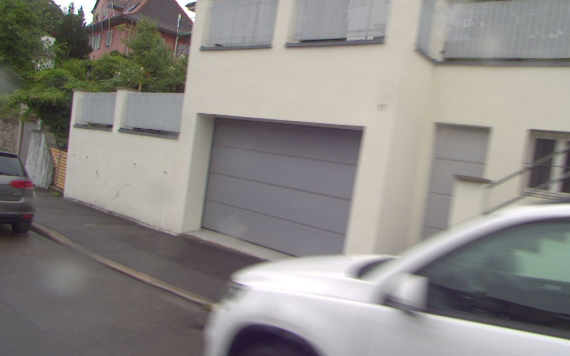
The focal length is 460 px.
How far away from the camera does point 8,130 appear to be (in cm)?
2444

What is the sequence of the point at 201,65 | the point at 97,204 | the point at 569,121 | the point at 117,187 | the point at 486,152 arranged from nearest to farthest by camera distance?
the point at 569,121, the point at 486,152, the point at 201,65, the point at 117,187, the point at 97,204

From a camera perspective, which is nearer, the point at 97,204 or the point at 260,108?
the point at 260,108

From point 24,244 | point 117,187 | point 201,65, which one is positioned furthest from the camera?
point 117,187

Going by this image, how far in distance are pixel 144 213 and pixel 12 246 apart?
320cm

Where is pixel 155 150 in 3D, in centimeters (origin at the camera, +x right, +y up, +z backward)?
(-278, 57, -1045)

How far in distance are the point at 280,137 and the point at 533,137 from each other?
426cm

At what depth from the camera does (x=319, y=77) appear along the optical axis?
295 inches

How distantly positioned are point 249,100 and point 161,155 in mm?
2799

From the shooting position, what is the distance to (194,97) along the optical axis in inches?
378

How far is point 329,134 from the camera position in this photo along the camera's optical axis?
7793 millimetres

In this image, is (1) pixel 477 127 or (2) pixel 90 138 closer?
(1) pixel 477 127

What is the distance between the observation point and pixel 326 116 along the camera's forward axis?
24.0 feet

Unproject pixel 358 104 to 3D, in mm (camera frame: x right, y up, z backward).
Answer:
(1122, 1067, -6913)

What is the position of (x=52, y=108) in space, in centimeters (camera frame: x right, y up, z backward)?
(-866, 251, -1858)

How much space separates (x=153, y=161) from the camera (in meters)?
10.5

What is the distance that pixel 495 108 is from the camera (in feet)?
22.0

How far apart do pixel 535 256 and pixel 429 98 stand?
583 centimetres

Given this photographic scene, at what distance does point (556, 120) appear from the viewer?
615 centimetres

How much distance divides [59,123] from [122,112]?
8366 millimetres

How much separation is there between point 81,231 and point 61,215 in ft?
6.01

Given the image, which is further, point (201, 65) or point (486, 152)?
point (201, 65)

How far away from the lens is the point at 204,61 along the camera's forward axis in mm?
9439
